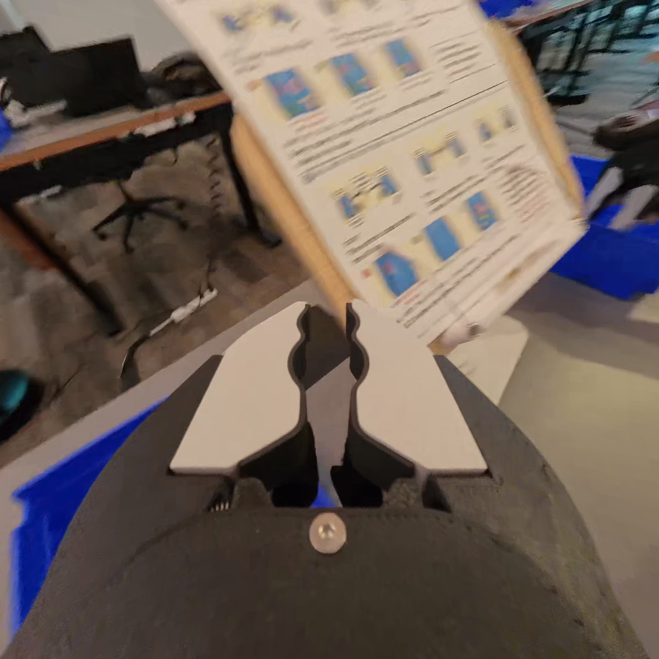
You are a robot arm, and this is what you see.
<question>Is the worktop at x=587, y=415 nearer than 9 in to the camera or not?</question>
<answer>nope</answer>
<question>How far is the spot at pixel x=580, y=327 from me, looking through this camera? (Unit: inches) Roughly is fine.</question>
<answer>17 in</answer>
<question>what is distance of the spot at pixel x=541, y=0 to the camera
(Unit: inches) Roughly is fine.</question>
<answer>99 in</answer>
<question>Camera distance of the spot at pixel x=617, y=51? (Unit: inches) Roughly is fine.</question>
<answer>165 in</answer>
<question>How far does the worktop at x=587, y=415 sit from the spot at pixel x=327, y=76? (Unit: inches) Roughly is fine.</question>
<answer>17 in</answer>
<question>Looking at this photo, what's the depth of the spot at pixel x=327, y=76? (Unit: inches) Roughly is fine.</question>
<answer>8 in</answer>
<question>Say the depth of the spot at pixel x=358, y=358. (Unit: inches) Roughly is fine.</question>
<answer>4 in</answer>
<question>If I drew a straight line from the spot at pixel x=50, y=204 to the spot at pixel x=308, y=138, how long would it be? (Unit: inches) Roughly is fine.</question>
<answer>149 in</answer>
